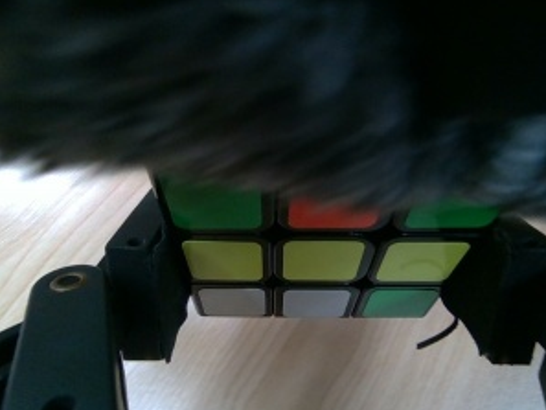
| the point at x=32, y=223–the point at x=420, y=247 distance (m) | 0.176 |
| line length the point at x=269, y=337 to the point at x=379, y=353 (m) | 0.041 |
| the point at x=269, y=337 depth value (m) | 0.152 |
| range offset the point at x=32, y=223 behind the point at x=146, y=317 (m) | 0.109 |
| the point at x=420, y=247 range from camera (m) | 0.079 |
| the point at x=379, y=353 z-depth (m) | 0.147 |
